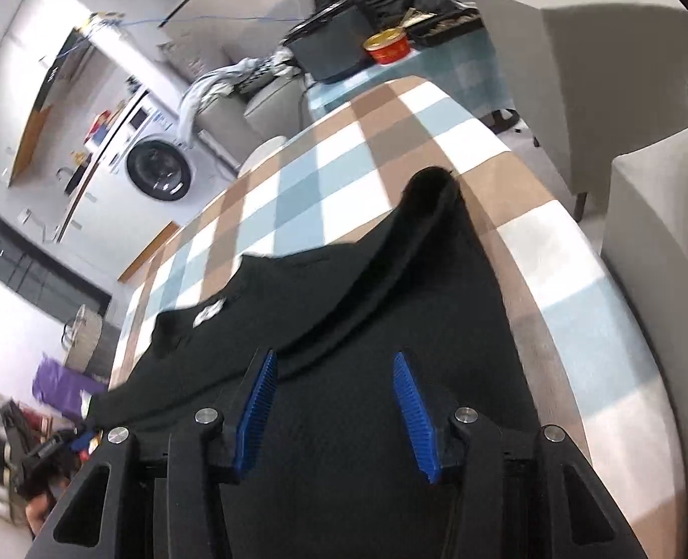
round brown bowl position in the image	not visible
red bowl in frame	yes
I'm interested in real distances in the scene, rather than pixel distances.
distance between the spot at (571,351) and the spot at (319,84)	116.9 cm
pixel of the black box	(330,45)
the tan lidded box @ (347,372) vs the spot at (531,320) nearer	tan lidded box not found
